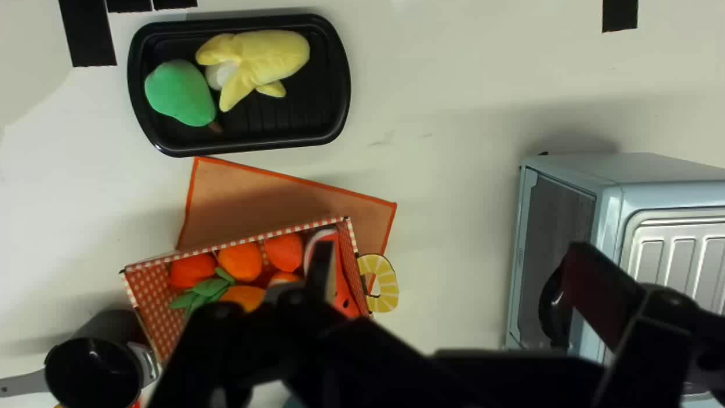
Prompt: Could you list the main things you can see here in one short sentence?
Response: There is a black tray with green and yellow plush toys, an orange-brown cloth, a checked box of toy produce, a black pot and a pale blue oven-like appliance.

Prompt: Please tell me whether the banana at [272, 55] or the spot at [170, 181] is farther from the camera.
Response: The spot at [170, 181]

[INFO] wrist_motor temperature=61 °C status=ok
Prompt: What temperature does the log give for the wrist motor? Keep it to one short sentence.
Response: The log gives the wrist motor temperature as 61 °C.

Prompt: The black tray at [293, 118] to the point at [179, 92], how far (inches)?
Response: 5.3 inches

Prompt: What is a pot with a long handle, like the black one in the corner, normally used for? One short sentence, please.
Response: It is normally used for heating or cooking food and liquids on a stove.

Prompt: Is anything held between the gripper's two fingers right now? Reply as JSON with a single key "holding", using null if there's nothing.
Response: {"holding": null}

